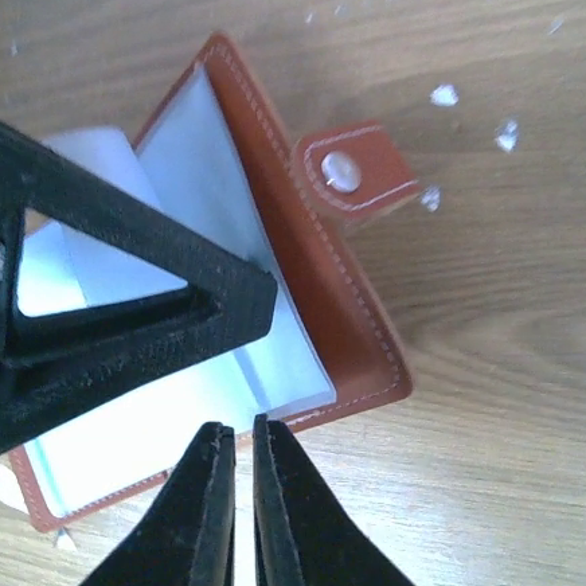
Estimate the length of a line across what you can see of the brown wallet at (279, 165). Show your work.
Actual size ≈ 10.1 cm
Opposite edges: (212, 37), (401, 398)
Size in the image = √((401 - 212)² + (398 - 37)²) = 407 px
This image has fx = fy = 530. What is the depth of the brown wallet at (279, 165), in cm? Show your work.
Distance = focal length · actual size / size in the image = 530 · 10.1 / 407 = 13.2 cm
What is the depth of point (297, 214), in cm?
13.0
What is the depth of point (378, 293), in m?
0.160
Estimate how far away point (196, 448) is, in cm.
8.0
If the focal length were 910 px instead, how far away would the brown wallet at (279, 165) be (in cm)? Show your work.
Distance = focal length · actual size / size in the image = 910 · 10.1 / 407 = 22.6 cm
